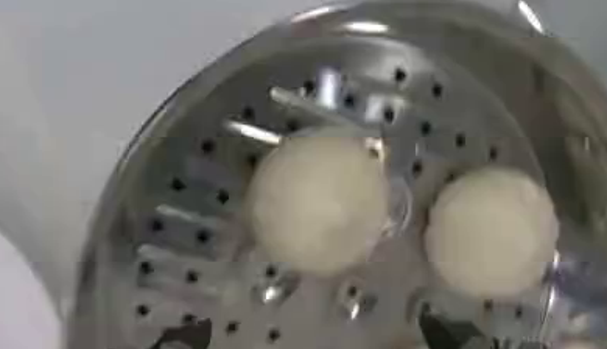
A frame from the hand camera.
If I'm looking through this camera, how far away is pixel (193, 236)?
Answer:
0.265 m or so.
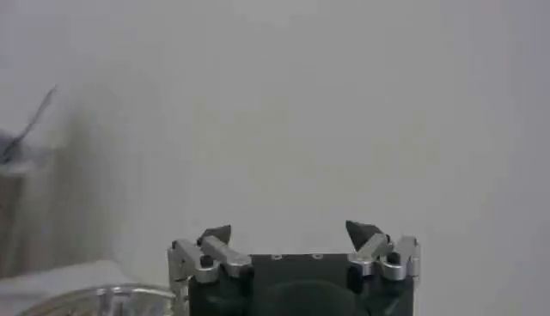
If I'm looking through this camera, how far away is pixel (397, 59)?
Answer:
0.480 m or so.
